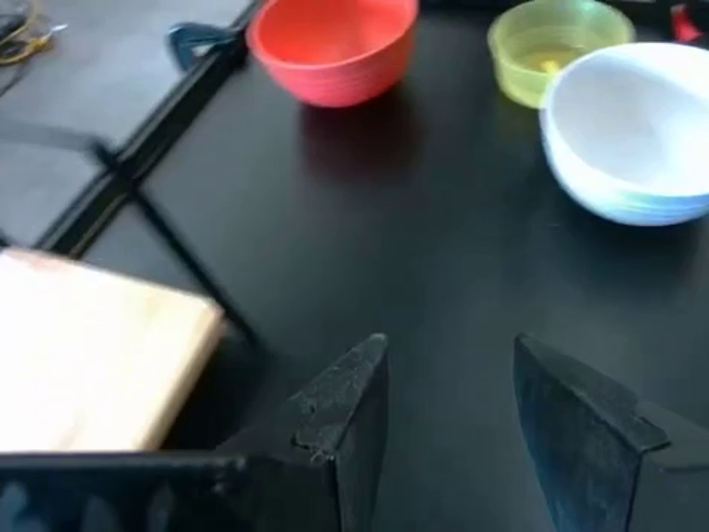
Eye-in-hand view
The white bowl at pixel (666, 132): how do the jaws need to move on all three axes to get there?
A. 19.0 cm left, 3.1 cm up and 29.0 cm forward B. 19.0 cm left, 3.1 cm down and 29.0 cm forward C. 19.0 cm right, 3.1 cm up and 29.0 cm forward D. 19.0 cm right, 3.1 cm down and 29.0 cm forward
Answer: C
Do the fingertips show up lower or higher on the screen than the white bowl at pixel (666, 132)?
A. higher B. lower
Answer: B
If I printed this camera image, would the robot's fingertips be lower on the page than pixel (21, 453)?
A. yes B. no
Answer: B
